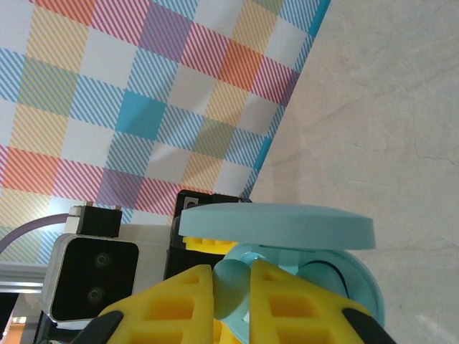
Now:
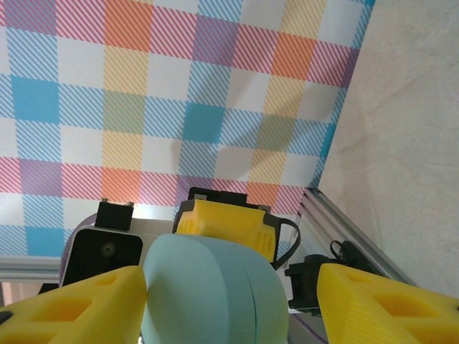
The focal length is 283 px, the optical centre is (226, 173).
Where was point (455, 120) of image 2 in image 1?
[376, 143]
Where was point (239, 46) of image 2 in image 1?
[190, 44]
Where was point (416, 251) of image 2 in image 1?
hidden
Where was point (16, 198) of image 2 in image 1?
out of view
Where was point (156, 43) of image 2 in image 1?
[100, 18]
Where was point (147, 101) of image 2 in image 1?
[79, 80]
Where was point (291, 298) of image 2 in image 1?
hidden
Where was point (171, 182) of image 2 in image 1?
[96, 175]
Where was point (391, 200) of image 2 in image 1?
hidden
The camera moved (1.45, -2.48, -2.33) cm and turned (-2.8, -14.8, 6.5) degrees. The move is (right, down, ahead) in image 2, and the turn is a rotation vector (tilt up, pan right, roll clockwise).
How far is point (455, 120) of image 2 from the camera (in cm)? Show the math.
Match in image 1: (376, 143)
Lens distortion: small
Without the rotation = (376, 143) rotated by (2.8, 14.8, -6.5) degrees = (483, 96)
Parallax in x = 483 − 455 = 28 px
Pixels from centre = 483 − 226 = 257 px
Depth = (focal length × move right − pixels from centre × move ahead) ÷ parallax = (283 × 1.45 − 257 × (-2.33)) ÷ 28 = (410.35 − (-598.81)) ÷ 28 = 1009.16 ÷ 28 = 36.0 cm
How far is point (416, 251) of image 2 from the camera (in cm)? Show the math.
Match in image 1: hidden, so can't triangulate
Depth ≈ 40.2 cm
